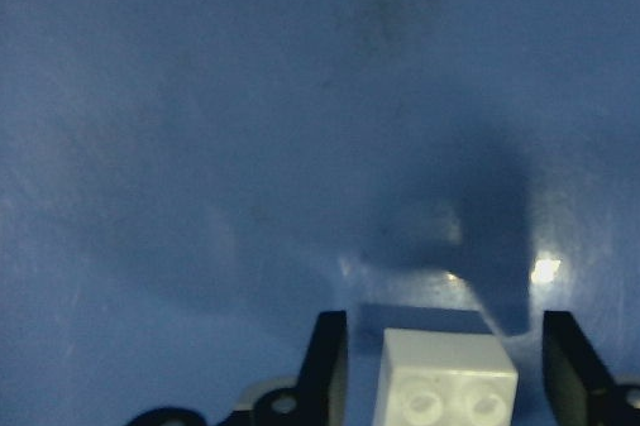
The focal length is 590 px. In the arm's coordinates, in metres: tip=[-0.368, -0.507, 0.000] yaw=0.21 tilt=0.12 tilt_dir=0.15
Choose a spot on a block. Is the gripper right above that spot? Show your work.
Block: at (442, 381)
Where the gripper would land: (449, 337)
Gap right in the image ≈ -0.005 m
Gap up in the image ≈ -0.005 m
Image right, in the arm's axes = (cos(yaw), sin(yaw)) = (cos(0.21), sin(0.21)) = (0.978, 0.208)
Image up, in the arm's axes = (-sin(yaw), cos(yaw)) = (-0.208, 0.978)
Move = gap right × image right + gap up × image up = -0.005 × (0.978, 0.208) + (-0.005) × (-0.208, 0.978) = (-0.004, -0.006) m
New position = tip + move = (-0.368, -0.507) + (-0.004, -0.006) = (-0.372, -0.513) m
Distance to move = √((-0.004)² + (-0.006)²) = 0.007 m
Lined up (within 0.02 m)? 0.007 < 0.02, so yes
